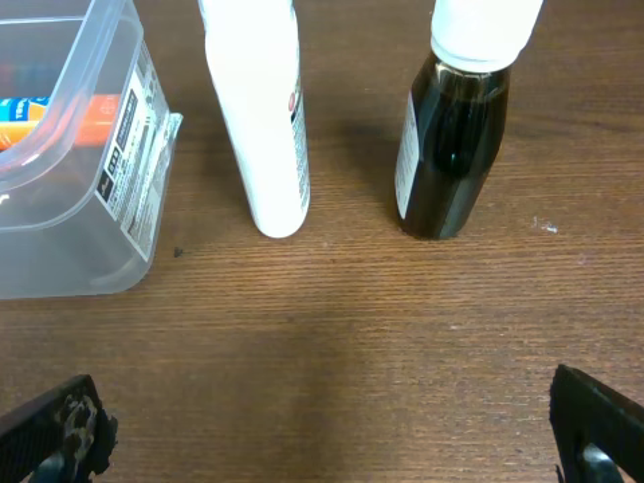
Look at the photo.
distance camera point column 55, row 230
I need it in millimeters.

146 mm.

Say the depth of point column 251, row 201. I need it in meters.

0.194 m.

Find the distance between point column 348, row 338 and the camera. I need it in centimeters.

19.0 cm.

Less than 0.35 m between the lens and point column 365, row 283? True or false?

True.

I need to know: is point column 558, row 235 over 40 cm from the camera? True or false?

False.

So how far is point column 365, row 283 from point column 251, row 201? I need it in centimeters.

6.4 cm.

